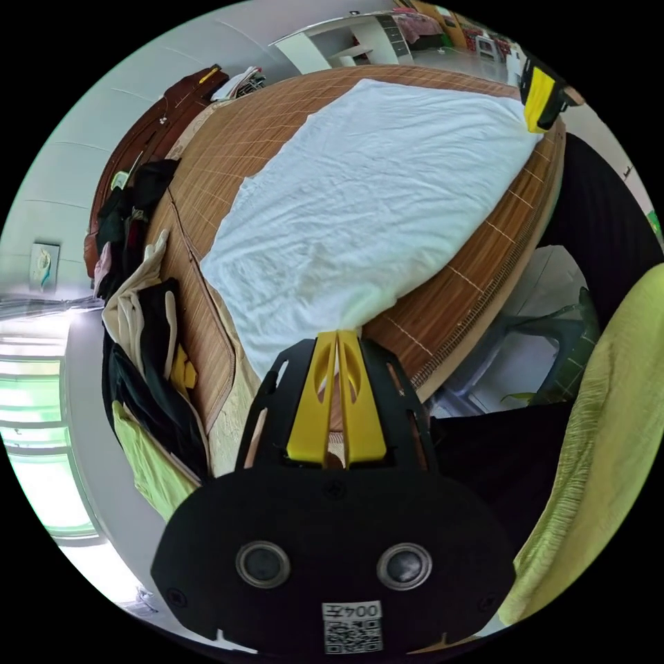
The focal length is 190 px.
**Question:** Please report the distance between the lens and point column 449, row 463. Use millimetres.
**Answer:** 199 millimetres

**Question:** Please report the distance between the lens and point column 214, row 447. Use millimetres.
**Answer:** 398 millimetres

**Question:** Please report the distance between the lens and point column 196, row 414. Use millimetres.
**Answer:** 434 millimetres

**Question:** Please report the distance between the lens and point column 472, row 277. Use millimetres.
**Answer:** 177 millimetres

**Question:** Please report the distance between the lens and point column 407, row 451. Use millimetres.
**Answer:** 60 millimetres

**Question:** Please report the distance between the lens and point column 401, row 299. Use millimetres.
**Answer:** 211 millimetres

